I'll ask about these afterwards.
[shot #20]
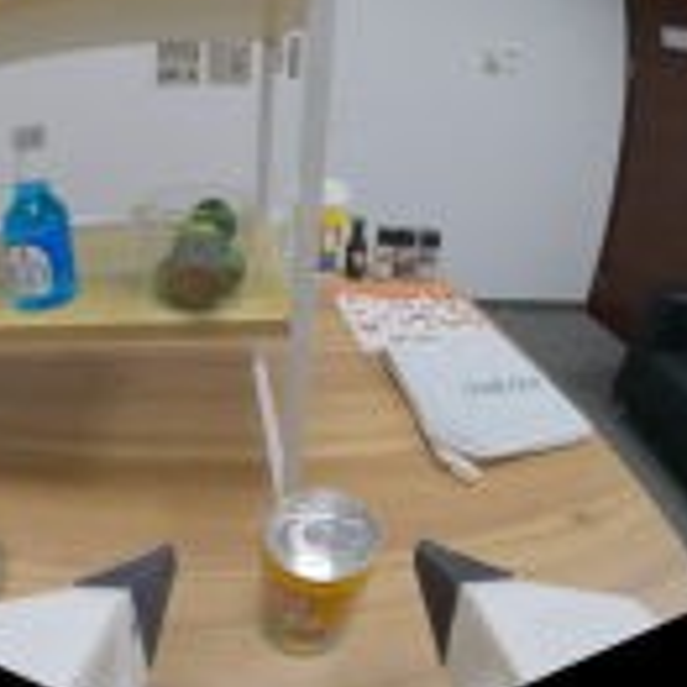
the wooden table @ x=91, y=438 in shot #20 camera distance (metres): 0.345
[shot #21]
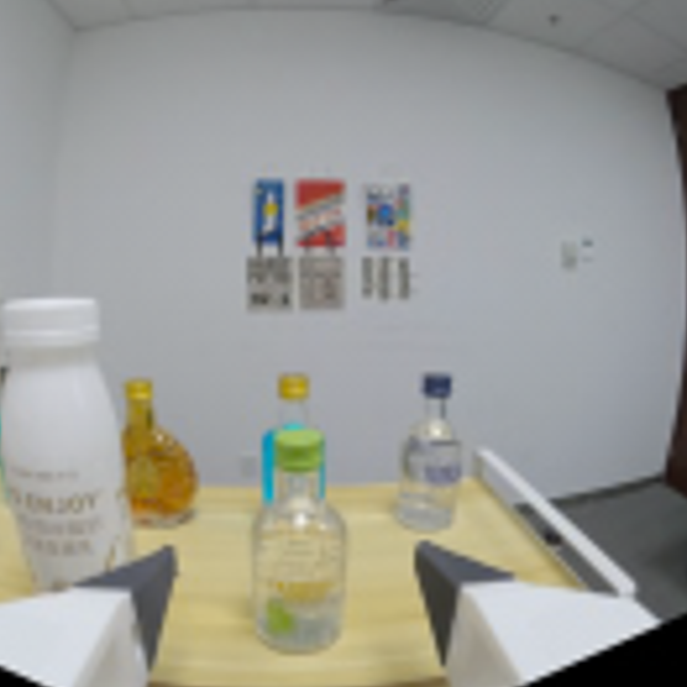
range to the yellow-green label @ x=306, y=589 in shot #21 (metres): 0.157
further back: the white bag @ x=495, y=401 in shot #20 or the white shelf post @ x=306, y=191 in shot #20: white bag
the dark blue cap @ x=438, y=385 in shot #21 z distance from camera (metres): 0.272
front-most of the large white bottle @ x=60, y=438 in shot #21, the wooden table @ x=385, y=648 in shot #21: large white bottle
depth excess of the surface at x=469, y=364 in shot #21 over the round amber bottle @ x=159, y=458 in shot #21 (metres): 1.824
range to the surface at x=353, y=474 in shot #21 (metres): 2.075
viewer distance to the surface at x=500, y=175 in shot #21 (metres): 1.992
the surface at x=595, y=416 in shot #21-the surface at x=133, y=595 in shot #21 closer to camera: surface at x=133, y=595 in shot #21
